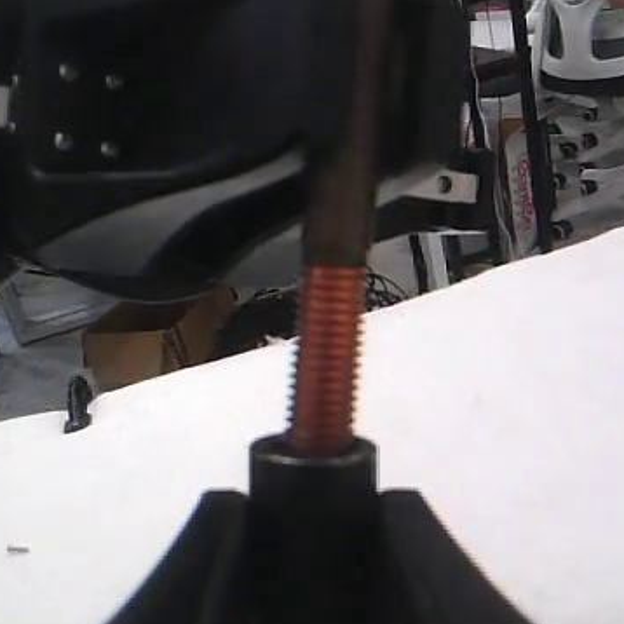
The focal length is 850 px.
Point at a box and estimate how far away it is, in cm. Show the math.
Location: (138, 344)
Edge pixels: (86, 356), (231, 312)
Span in pixels = sqrt((231 - 86)^2 + (356 - 312)^2) = 152 px
Physical span ≈ 37.7 cm
Depth = focal length * physical span / span in pixels = 850 * 37.7 / 152 = 210.8 cm
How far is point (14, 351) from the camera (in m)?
2.817
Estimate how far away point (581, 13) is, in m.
2.218
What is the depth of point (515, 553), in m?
0.442
